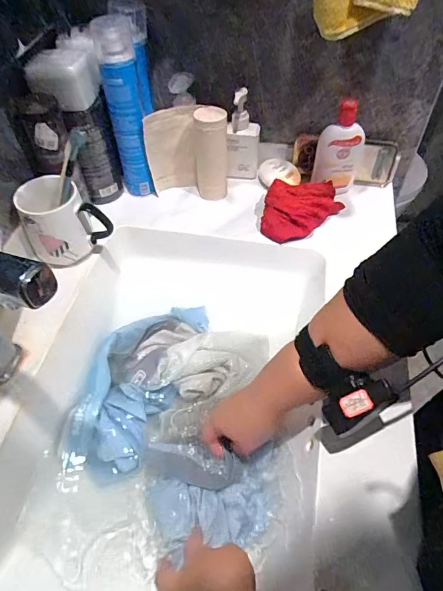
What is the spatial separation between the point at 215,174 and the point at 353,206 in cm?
24.2

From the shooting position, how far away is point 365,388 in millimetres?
403

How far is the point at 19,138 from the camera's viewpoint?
1.797 feet

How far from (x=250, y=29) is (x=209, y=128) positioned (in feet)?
0.514

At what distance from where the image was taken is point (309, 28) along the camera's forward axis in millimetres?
580

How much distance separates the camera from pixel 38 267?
0.284 meters

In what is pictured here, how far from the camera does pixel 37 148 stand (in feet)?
1.861

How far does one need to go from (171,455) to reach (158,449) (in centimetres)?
2.2

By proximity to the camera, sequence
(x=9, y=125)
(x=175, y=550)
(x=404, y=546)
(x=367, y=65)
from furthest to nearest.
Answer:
(x=367, y=65) → (x=9, y=125) → (x=175, y=550) → (x=404, y=546)

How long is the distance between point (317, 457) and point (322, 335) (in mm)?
144

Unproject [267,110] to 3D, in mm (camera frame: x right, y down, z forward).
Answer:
(75, -300, 678)

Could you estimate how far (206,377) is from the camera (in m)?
0.585

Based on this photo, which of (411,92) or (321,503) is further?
(411,92)

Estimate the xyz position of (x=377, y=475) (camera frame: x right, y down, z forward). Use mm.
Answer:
(161, 185, 431)

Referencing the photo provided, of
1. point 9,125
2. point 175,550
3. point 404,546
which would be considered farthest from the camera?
point 9,125

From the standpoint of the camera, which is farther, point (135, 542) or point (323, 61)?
point (323, 61)

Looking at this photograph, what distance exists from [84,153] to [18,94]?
0.125 meters

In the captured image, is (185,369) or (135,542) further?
(185,369)

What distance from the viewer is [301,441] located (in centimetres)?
49.1

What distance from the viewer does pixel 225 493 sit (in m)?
0.492

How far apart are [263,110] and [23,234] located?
16.53 inches

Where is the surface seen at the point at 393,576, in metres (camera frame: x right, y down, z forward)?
(0.154, 0.250, 0.373)

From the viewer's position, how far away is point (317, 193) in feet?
2.112
